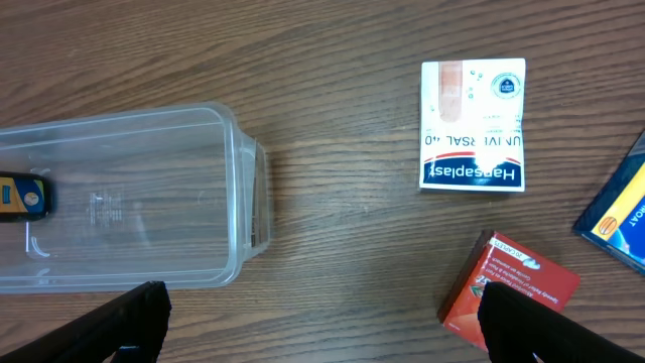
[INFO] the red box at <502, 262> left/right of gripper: right
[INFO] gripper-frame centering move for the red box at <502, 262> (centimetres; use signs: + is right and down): 14.1, 9.2
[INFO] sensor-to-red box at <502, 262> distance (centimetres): 25.2
